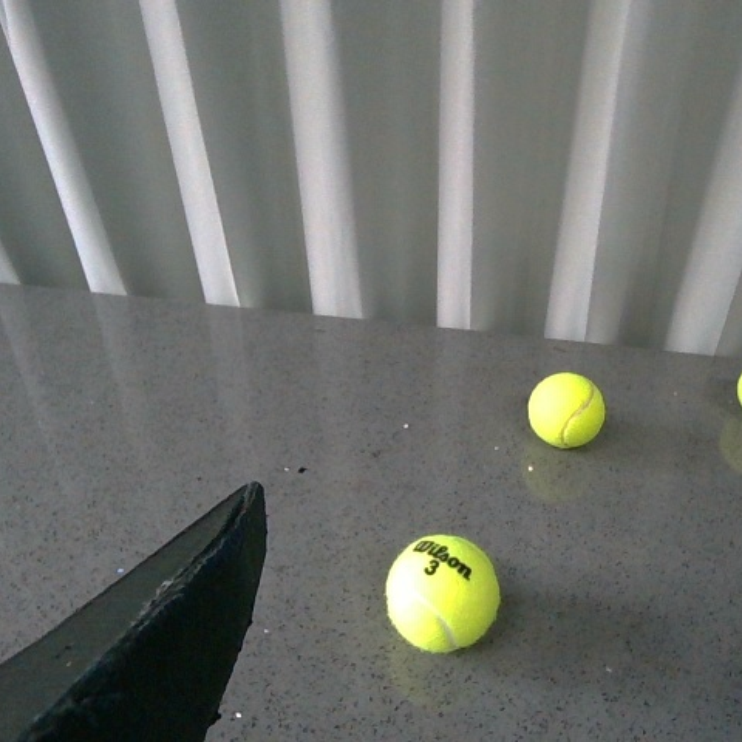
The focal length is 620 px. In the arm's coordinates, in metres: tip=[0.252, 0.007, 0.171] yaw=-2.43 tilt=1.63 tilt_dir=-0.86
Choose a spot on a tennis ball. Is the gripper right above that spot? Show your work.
Tennis ball: pixel (442, 586)
Spot straight below the gripper: below the picture
Error right in the picture ≈ -0.011 m
Error up in the picture ≈ 0.177 m
Picture right, in the arm's axes = (cos(yaw), sin(yaw)) = (cos(-2.43), sin(-2.43)) = (-0.757, -0.653)
Picture up, in the arm's axes = (-sin(yaw), cos(yaw)) = (0.653, -0.757)
Move = error right × picture right + error up × picture up = -0.011 × (-0.757, -0.653) + 0.177 × (0.653, -0.757) = (0.124, -0.127) m
Goal = tip + move = (0.252, 0.007) + (0.124, -0.127) = (0.376, -0.120) m
Distance to move = √(0.124² + (-0.127)²) = 0.177 m
Lined up (within 0.02 m)? 0.177 ≥ 0.02, so no
